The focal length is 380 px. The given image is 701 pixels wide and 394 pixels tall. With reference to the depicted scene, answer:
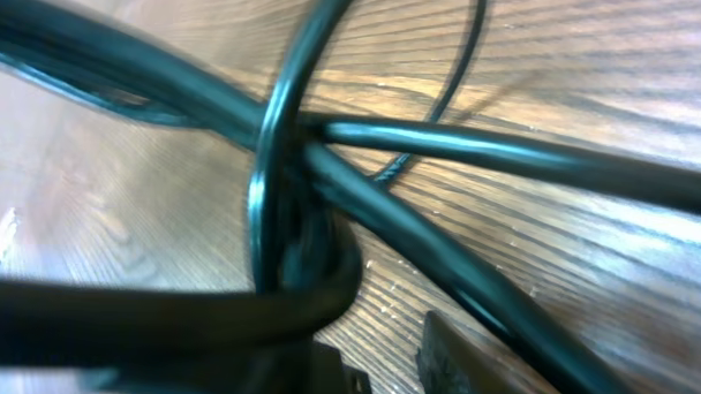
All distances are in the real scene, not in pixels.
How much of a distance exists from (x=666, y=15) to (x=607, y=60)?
19 millimetres

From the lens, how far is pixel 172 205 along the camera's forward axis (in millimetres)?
291

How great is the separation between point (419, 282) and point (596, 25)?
111mm

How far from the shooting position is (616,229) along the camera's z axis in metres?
0.108

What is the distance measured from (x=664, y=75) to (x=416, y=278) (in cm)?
10.3

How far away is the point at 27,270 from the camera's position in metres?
0.509

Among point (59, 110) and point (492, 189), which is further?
point (59, 110)

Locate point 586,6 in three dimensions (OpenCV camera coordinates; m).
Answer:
(0.085, -0.069, 0.131)

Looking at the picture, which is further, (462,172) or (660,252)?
(462,172)

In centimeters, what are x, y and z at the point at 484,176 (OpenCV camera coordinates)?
(5.0, -0.7, 13.8)

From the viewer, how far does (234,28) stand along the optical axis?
313 millimetres

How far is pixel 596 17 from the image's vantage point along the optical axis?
128 mm

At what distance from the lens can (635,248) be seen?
0.104 meters

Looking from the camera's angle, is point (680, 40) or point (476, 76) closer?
point (680, 40)

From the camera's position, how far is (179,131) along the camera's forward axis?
32.3 centimetres

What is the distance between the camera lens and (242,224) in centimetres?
22.5

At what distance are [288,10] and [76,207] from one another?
37.2cm

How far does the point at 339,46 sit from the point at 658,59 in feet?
0.493

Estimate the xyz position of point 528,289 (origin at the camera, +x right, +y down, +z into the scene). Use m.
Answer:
(0.056, 0.029, 0.118)

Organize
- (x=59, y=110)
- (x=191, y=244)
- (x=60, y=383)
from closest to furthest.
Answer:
(x=191, y=244), (x=60, y=383), (x=59, y=110)

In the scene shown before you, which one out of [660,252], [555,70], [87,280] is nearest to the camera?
[660,252]

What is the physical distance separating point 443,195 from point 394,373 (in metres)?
0.069

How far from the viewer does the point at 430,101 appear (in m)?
0.163
